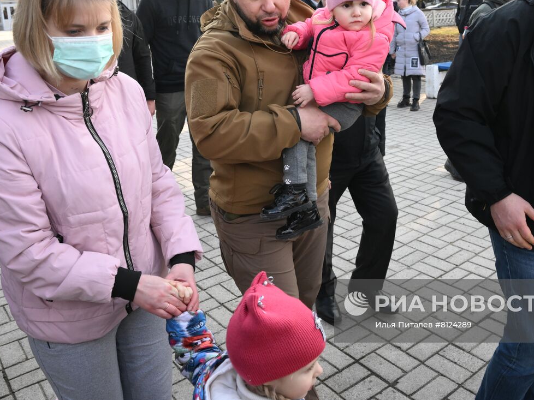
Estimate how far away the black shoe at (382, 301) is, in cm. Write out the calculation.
Edges: (365, 293), (396, 313)
Real size parallel to the image plane ≈ 25.2 cm
Apparent size = √((396 − 365)² + (313 − 293)²) = 37 px
Focal length ≈ 550 px
Depth = focal length × real size / apparent size = 550 × 25.2 / 37 = 374.6 cm
